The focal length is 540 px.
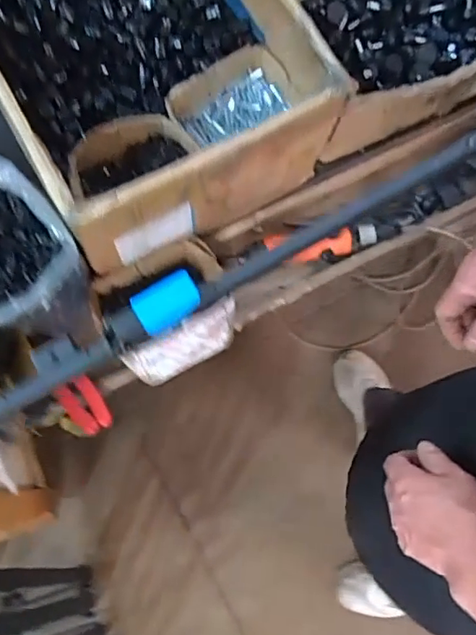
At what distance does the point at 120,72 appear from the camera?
28.85 inches

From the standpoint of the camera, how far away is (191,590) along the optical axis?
1.260 m

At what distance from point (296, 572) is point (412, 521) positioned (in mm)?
859

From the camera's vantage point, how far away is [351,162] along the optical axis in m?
0.787

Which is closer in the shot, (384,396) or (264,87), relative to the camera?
(264,87)

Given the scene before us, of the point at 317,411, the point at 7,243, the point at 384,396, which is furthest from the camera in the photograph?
the point at 317,411

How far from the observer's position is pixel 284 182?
72.9 cm

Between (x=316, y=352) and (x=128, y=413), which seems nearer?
(x=128, y=413)

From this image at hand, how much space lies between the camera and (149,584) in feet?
4.079

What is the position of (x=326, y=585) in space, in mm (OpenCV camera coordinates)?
(207, 638, 1273)

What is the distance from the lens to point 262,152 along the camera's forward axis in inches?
24.08

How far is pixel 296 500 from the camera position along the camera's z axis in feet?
4.280

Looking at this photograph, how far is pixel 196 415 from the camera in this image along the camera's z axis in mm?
1276

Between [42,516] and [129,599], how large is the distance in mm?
328

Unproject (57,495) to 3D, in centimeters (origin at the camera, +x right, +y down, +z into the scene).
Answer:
(-42.4, 41.8, 120.2)

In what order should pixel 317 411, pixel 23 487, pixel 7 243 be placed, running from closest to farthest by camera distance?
pixel 7 243 < pixel 23 487 < pixel 317 411

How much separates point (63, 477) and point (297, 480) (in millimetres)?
564

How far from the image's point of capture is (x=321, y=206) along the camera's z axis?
32.27 inches

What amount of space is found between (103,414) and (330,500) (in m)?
0.833

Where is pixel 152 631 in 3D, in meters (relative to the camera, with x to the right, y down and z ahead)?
(-0.203, 0.744, 1.222)

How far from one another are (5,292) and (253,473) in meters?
0.897

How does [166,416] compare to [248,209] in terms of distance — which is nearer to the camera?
[248,209]

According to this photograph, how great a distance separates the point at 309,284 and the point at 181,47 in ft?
1.203
